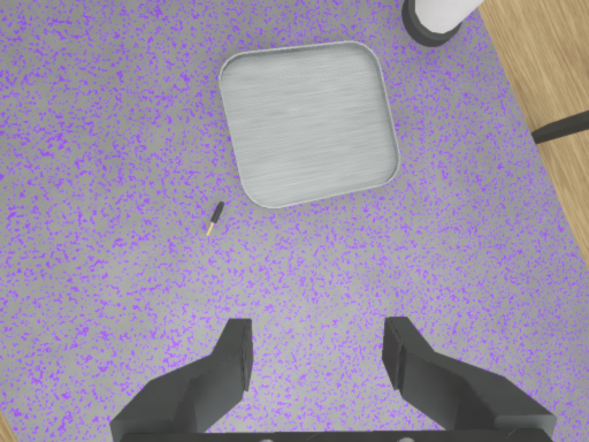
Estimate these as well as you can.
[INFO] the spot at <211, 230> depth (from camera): 37.4 centimetres.
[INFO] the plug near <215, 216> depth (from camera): 37.2 centimetres.
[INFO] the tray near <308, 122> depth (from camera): 40.5 centimetres.
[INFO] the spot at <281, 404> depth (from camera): 38.9 centimetres.
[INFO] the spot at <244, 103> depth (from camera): 38.9 centimetres.
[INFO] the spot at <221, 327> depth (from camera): 37.7 centimetres.
